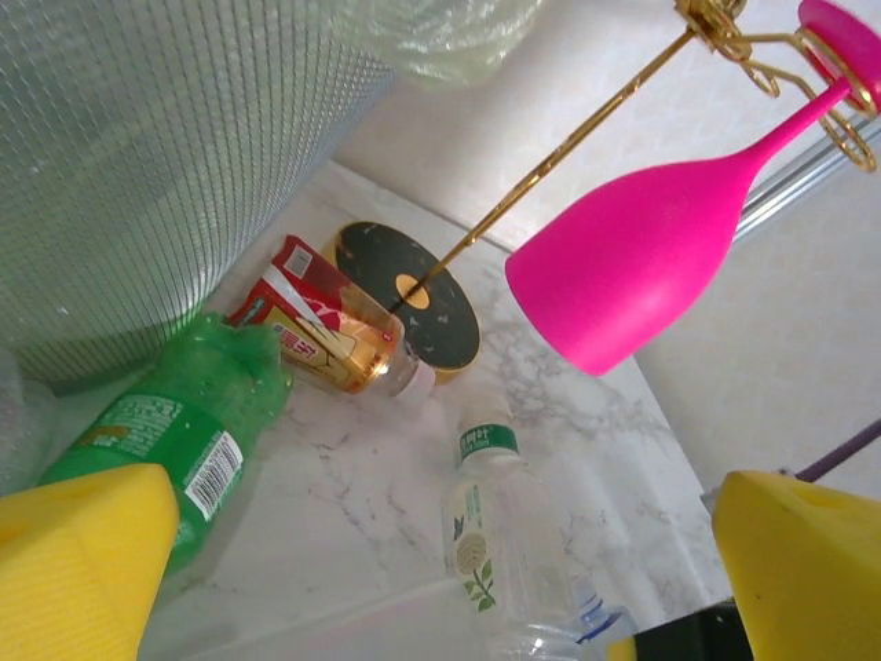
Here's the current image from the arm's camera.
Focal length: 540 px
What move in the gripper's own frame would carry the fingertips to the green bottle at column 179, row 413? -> left 101 millimeters, down 56 millimeters and forward 91 millimeters
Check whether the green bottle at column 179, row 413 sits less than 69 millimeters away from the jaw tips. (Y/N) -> N
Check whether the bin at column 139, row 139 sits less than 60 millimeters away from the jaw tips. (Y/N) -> N
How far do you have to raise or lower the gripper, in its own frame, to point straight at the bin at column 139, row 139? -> up 47 millimeters
